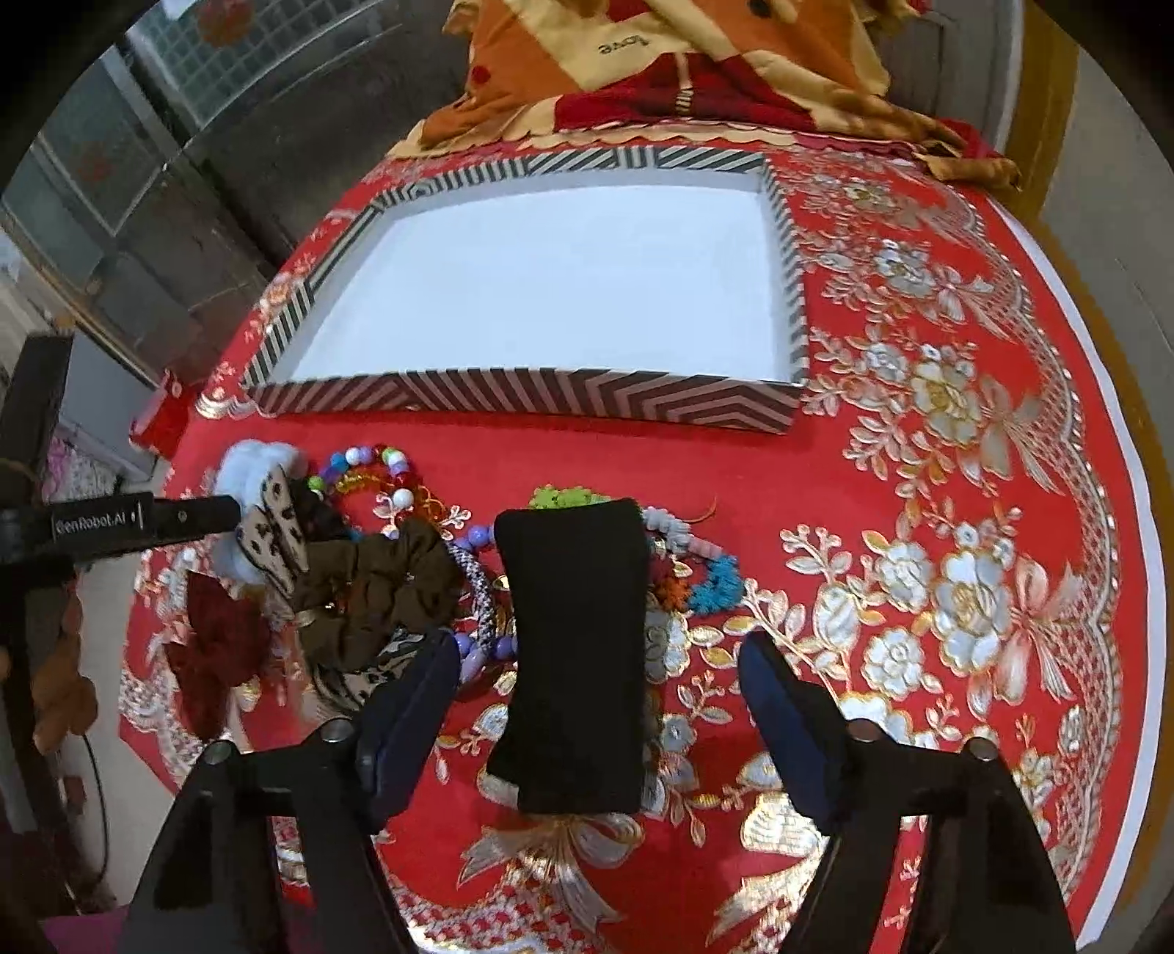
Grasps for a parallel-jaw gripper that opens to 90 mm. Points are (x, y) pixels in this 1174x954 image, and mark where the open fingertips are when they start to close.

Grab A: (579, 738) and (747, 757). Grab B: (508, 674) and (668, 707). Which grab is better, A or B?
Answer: B

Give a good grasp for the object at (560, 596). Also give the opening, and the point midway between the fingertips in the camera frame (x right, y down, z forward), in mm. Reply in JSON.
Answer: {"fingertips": [[499, 663], [681, 674]], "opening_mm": 67, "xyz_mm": [-2, 54, 155]}

